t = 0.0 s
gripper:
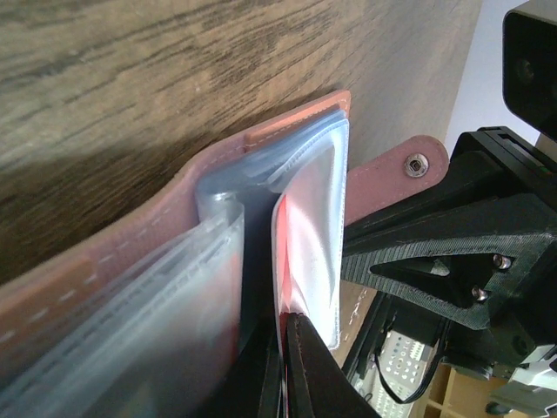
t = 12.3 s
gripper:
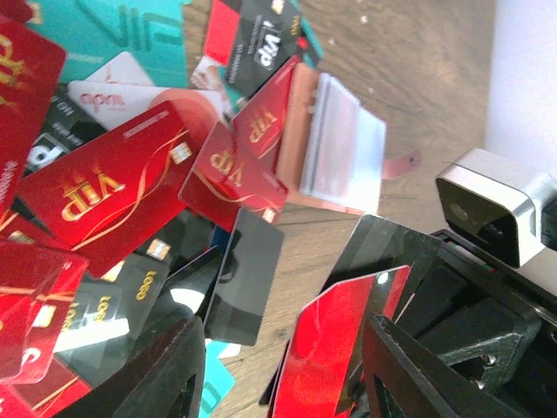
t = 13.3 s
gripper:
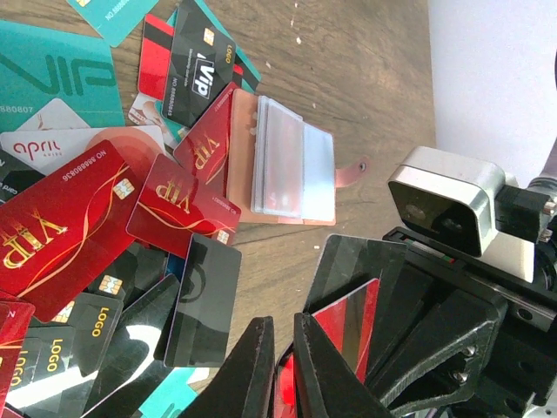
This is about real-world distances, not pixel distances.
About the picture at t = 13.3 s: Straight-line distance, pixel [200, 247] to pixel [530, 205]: 18.6 cm.
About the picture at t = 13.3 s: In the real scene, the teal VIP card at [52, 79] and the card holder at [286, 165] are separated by 17.8 cm, point to point.
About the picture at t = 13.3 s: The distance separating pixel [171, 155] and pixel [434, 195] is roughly 16.7 cm.
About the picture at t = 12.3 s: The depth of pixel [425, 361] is 6.5 cm.
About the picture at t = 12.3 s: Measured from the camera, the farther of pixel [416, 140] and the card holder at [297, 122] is pixel [416, 140].
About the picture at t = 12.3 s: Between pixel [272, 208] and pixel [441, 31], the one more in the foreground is pixel [272, 208].
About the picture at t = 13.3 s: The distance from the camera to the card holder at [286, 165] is 30.0 cm.
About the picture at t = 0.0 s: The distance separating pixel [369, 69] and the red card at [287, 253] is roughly 8.3 cm.
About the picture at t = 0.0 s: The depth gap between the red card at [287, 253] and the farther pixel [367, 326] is 28.3 cm.
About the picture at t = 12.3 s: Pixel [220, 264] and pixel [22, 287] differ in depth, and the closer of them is pixel [22, 287].
